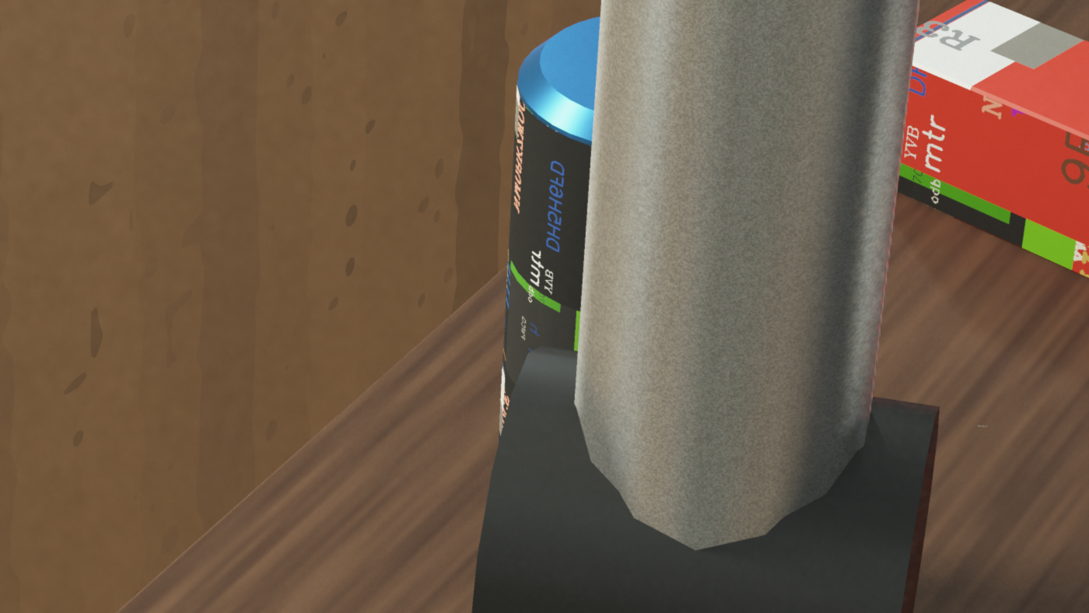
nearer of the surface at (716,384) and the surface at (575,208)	surface at (716,384)
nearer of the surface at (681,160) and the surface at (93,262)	surface at (681,160)
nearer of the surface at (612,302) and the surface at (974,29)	surface at (612,302)
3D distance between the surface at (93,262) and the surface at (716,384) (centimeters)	73.7
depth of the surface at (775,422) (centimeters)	56.8
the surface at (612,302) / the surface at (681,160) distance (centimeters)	3.3
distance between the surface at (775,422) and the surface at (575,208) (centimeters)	11.1
